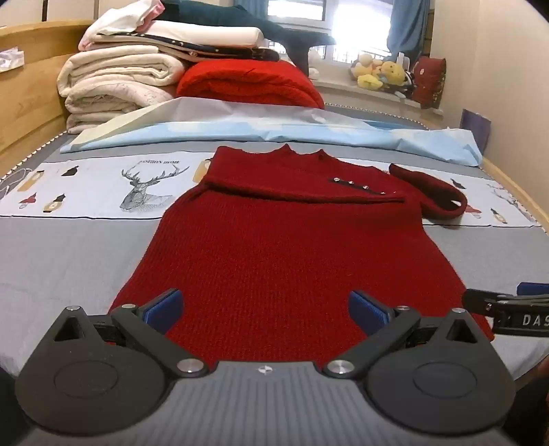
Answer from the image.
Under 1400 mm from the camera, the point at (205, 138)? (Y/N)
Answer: Y.
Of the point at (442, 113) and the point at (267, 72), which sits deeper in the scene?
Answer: The point at (442, 113).
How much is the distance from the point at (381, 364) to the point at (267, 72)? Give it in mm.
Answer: 941 mm.
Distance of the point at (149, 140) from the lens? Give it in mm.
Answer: 744 mm.
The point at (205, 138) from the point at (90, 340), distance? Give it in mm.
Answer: 792 mm.
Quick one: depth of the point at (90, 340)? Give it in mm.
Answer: 61 mm.
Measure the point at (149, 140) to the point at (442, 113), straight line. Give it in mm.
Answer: 1685 mm.
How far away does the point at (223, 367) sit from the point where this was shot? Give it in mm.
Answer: 61 mm.
